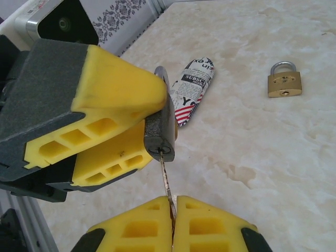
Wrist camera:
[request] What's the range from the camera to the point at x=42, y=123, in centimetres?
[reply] 7.3
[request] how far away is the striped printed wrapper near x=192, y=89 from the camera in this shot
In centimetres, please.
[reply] 38.6
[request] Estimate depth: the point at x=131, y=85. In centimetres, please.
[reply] 8.7
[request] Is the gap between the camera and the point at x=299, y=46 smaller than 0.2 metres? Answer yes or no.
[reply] No
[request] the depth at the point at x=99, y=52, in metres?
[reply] 0.088
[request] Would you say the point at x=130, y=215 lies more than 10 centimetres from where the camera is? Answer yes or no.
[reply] No
